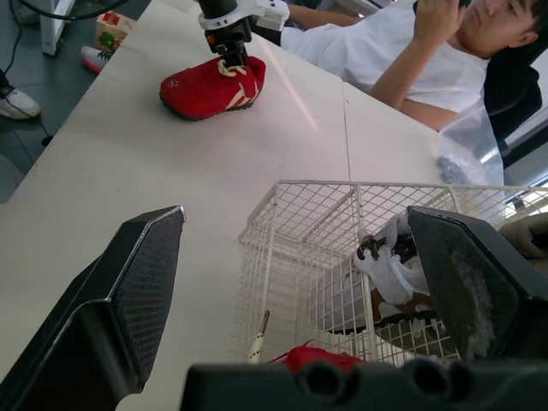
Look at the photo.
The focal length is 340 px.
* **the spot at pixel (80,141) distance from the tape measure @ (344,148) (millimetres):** no tape measure in view
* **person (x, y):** (411,60)
